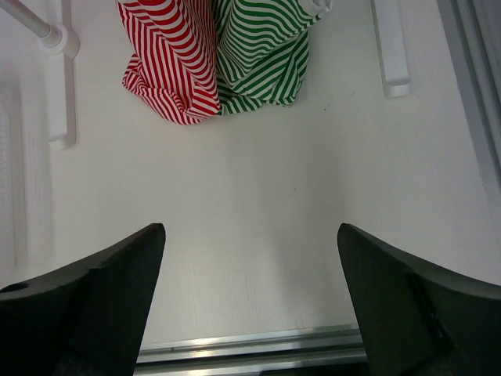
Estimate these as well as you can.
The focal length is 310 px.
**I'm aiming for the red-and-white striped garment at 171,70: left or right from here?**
Left

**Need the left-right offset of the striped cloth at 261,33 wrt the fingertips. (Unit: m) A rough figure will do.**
0.01 meters right

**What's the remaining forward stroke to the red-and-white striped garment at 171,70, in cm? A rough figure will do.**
29 centimeters

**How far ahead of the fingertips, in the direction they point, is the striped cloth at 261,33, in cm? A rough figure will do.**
21 centimeters

